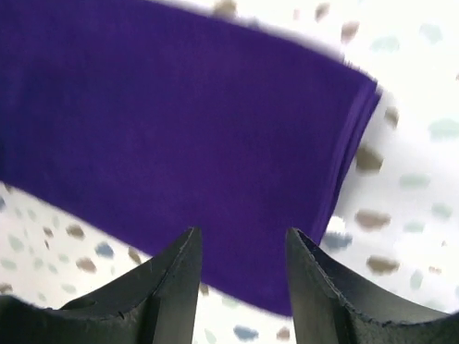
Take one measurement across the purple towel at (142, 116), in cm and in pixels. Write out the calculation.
Actual span: about 17.8 cm
Edges: (97, 226), (186, 11)
Apparent span = sqrt((186 - 97)^2 + (226 - 11)^2) = 233 px
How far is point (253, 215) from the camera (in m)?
0.244
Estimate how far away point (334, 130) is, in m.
0.214
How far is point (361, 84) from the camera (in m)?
0.205
